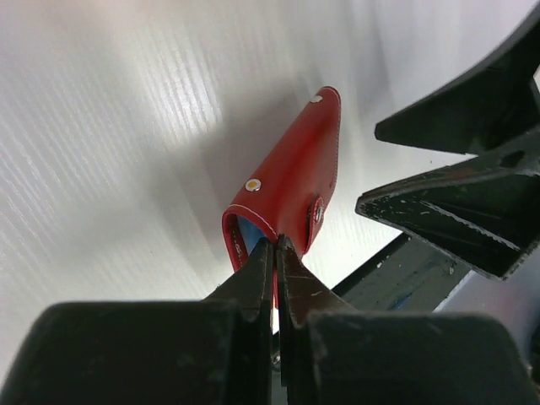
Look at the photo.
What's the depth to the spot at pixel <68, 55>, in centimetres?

13.7cm.

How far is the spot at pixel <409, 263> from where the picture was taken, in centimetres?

32.7cm.

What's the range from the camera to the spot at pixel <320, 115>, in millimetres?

172mm.

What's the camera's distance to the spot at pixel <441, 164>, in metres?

0.324m.

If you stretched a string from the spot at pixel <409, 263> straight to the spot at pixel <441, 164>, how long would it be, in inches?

4.1in.

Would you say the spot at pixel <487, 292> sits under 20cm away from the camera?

No.

